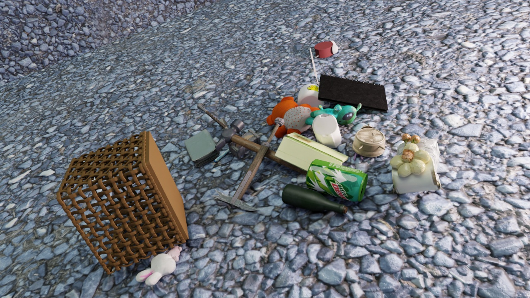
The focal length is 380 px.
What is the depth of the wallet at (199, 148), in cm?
130.8
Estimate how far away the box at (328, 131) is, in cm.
113.4
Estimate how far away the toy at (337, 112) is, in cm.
120.7
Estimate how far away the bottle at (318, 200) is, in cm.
98.2
